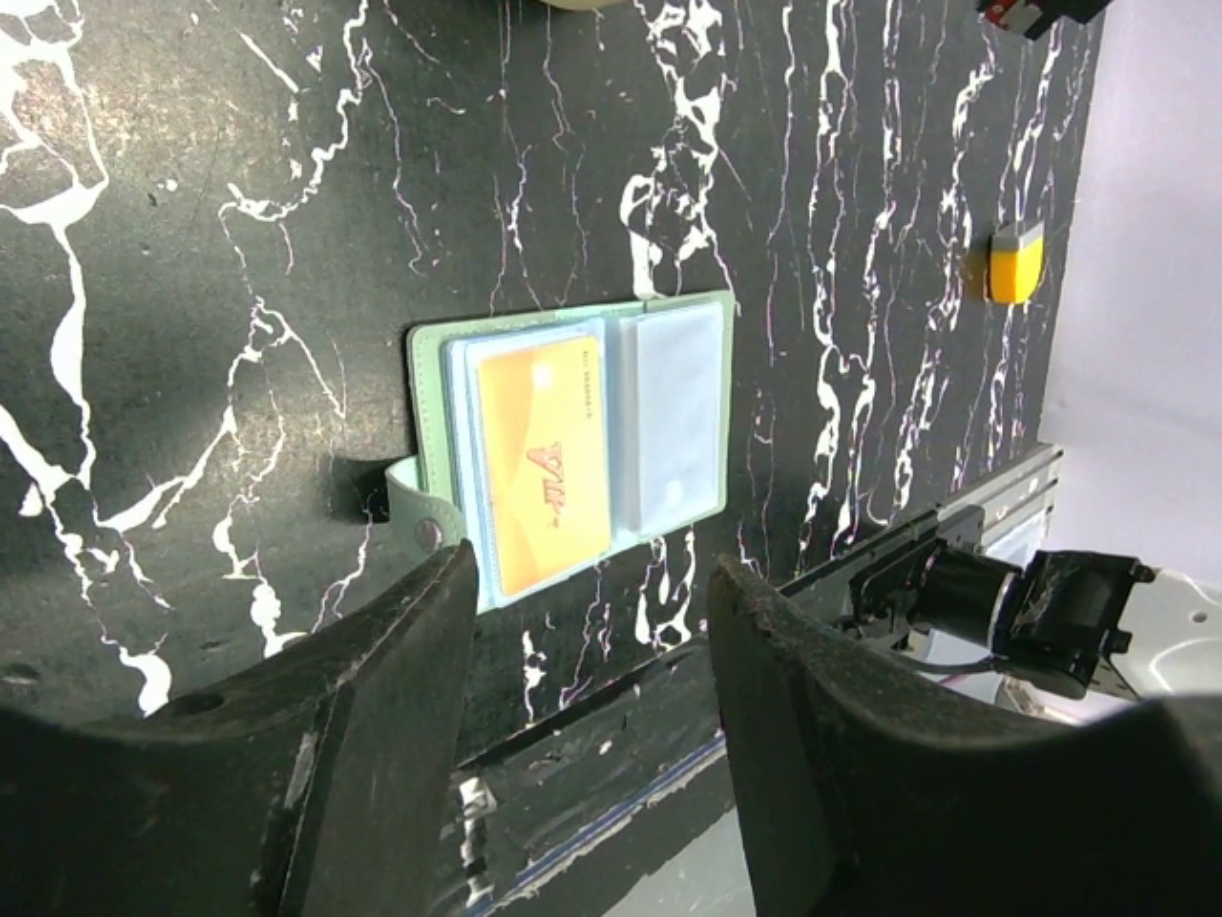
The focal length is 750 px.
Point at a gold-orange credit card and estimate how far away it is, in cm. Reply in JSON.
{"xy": [541, 392], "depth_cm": 26.0}
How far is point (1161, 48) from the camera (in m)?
0.60
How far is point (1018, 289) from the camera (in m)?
0.53
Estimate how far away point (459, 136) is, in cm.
23.1
